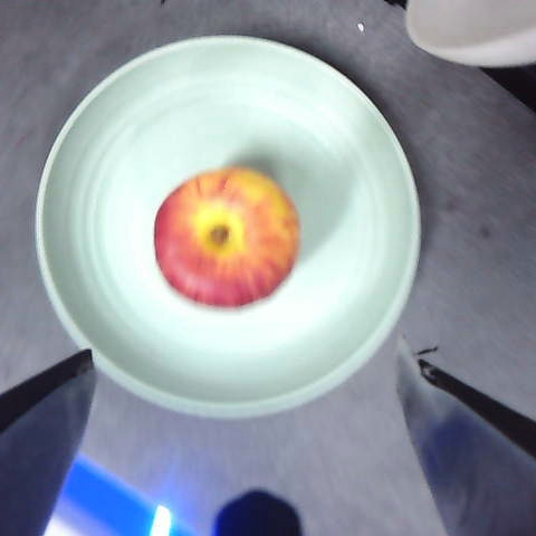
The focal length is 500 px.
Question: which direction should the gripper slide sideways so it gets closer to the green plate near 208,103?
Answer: Left.

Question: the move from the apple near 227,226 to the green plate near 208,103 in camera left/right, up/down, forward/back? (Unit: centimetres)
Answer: 1.3 centimeters left / 7.2 centimeters up / 5.4 centimeters forward.

